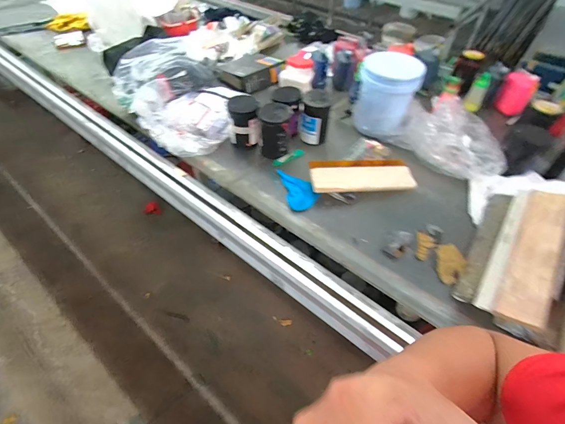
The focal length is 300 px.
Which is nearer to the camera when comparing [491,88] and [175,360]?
[491,88]

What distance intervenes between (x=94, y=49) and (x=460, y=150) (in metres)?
1.602

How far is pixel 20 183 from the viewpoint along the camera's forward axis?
1.830 metres

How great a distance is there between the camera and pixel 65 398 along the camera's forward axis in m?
1.207

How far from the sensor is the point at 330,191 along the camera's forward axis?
34.82 inches

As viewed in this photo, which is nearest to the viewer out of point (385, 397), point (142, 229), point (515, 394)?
point (385, 397)

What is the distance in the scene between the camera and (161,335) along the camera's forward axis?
1363 millimetres

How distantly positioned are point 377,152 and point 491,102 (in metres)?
0.633

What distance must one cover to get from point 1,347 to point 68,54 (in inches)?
53.53

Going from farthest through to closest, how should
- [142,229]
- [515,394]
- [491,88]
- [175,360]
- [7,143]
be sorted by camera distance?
[7,143], [142,229], [175,360], [491,88], [515,394]

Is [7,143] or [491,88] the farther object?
[7,143]

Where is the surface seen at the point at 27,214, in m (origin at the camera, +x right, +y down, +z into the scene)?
(-1.457, 0.013, 1.718)

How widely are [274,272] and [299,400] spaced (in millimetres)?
726

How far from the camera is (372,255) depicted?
2.658 ft

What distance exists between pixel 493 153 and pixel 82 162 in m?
2.187

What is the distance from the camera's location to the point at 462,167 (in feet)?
3.100

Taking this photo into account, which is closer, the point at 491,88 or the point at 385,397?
the point at 385,397

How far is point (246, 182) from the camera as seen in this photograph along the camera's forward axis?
955mm

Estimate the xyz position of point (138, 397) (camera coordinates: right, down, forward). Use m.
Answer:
(-0.580, 0.748, 1.213)

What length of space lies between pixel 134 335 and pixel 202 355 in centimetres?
32.9

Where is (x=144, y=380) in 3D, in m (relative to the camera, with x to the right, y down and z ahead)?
(-0.574, 0.699, 1.248)

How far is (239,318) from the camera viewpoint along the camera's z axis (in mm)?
1480

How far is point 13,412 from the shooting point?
1.164m
